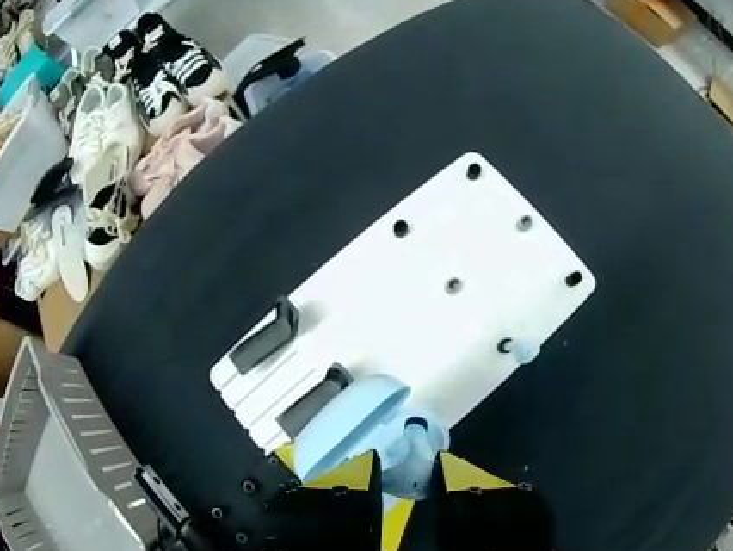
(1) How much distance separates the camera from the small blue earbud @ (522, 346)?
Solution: Roughly 9.6 inches.
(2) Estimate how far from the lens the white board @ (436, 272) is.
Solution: Roughly 10.9 inches.
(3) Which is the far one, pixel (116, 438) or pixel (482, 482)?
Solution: Pixel (116, 438).
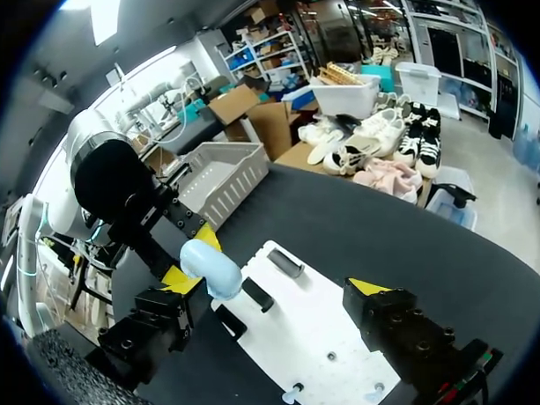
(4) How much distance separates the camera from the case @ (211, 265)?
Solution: Roughly 4.7 inches.
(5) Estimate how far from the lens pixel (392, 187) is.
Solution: Roughly 18.7 inches.
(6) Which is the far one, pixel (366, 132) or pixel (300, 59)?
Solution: Pixel (300, 59).
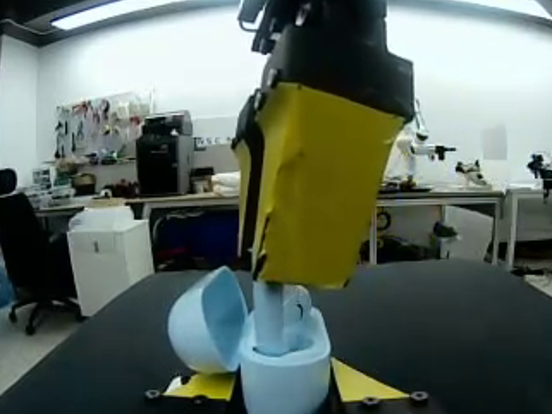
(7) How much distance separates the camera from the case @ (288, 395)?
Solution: Roughly 3.4 inches.
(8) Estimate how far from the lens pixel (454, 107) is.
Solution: Roughly 113.9 inches.
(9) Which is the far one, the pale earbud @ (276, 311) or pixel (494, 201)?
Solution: Pixel (494, 201).
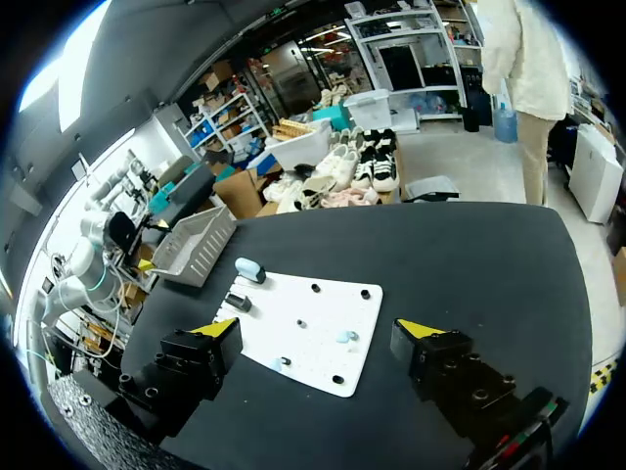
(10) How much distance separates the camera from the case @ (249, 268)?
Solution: Roughly 13.5 inches.
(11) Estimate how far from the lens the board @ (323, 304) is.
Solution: Roughly 11.7 inches.
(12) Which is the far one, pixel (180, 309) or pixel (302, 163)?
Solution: Pixel (302, 163).
